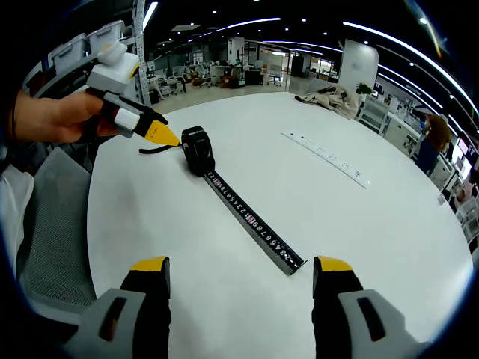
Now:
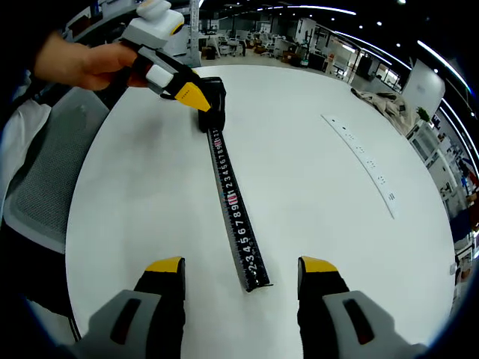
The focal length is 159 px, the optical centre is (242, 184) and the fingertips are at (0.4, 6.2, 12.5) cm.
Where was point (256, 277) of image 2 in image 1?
[293, 262]
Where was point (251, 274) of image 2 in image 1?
[289, 262]
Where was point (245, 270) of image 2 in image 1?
[284, 260]
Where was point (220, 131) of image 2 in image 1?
[214, 171]
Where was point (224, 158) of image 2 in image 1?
[229, 192]
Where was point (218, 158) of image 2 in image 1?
[224, 193]
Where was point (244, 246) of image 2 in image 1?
[275, 246]
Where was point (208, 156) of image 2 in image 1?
[214, 195]
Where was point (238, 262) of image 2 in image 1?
[276, 258]
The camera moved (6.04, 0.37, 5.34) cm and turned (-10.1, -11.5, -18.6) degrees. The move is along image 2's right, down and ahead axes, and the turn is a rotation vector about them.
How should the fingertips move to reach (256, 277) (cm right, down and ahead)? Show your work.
In image 1: (293, 262)
Lens distortion: noticeable, but triangulation still works here
Without the rotation = (293, 262) rotated by (10.1, 11.5, 18.6) degrees = (301, 251)
Disparity in x = 301 - 256 = 45 px
Pixels from centre = 301 - 242 = 59 px
Depth = (focal length * move right - pixels from centre * move ahead) / disparity = (159 * 6.04 - 59 * 5.34) / 45 = (960.36 - 315.06) / 45 = 645.3 / 45 = 14.3 cm
Right of the camera ~ 1.4 cm
Down from the camera ~ 9.6 cm
Offset = (right, down, depth) - fingertips = (1.4, 9.6, 14.3) - (0.4, 6.2, 12.5) = (1.0, 3.4, 1.8) cm
Between the fingers? no
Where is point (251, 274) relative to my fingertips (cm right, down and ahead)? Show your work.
In image 1: (289, 262)
Lens distortion: noticeable, but triangulation still works here
Without the rotation = (289, 262) rotated by (10.1, 11.5, 18.6) degrees = (297, 249)
Disparity in x = 297 - 251 = 46 px
Pixels from centre = 297 - 242 = 55 px
Depth = (focal length * move right - pixels from centre * move ahead) / disparity = (159 * 6.04 - 55 * 5.34) / 46 = (960.36 - 293.7) / 46 = 666.66 / 46 = 14.5 cm
Right of the camera ~ 0.9 cm
Down from the camera ~ 9.2 cm
Offset = (right, down, depth) - fingertips = (0.9, 9.2, 14.5) - (0.4, 6.2, 12.5) = (0.5, 3.0, 2.0) cm
Between the fingers? no
